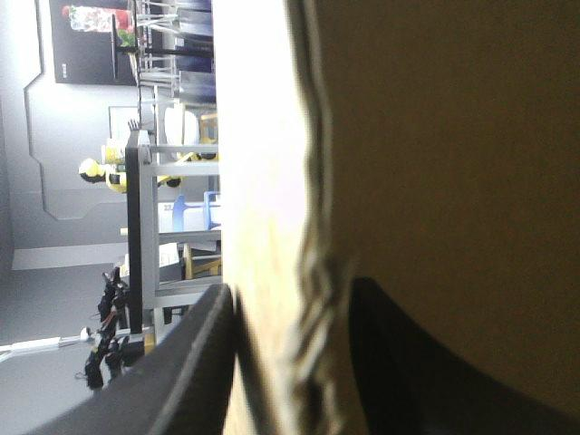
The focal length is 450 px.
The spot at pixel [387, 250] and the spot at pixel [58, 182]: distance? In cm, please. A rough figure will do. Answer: About 594 cm, straight-line.
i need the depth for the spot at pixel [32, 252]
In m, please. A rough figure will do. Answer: 5.51 m, roughly.
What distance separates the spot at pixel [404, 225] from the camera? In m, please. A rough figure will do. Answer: Its depth is about 0.12 m.
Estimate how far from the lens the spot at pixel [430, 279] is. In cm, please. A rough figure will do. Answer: The camera is 12 cm from the spot at pixel [430, 279].
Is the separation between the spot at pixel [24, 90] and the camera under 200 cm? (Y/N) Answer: N
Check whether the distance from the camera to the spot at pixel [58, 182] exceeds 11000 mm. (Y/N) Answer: N
